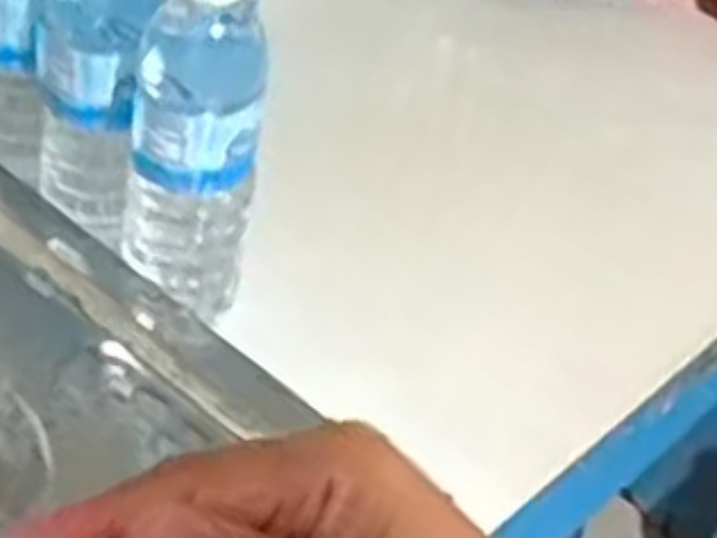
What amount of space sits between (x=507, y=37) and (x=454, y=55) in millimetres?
38

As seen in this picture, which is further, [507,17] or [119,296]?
[507,17]

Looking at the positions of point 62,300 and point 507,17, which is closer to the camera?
point 62,300

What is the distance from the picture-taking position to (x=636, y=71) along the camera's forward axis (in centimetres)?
104.9

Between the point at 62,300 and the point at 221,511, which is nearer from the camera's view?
the point at 221,511

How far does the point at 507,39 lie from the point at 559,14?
3.9 centimetres

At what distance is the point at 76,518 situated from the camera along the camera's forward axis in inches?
12.67

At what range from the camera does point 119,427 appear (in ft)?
2.20

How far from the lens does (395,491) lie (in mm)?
338

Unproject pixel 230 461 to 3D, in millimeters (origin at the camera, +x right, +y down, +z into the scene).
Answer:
(-29, 43, 333)

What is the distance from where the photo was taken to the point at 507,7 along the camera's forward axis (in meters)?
1.05

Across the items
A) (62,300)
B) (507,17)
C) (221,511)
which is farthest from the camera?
(507,17)

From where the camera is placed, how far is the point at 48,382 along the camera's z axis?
672mm

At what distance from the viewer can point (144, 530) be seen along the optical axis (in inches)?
12.53

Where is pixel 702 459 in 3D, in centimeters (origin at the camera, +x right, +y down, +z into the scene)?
(37.7, 21.1, 170.8)

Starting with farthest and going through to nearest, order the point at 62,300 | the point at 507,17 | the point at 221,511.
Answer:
the point at 507,17 > the point at 62,300 > the point at 221,511

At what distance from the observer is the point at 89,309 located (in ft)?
2.36

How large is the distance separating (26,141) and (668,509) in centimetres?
114.9

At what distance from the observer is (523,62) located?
1065 millimetres

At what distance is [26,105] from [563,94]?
0.44 m

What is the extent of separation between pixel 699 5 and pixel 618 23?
0.05 metres

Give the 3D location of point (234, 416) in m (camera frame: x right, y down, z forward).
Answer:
(-0.057, 0.067, 0.682)
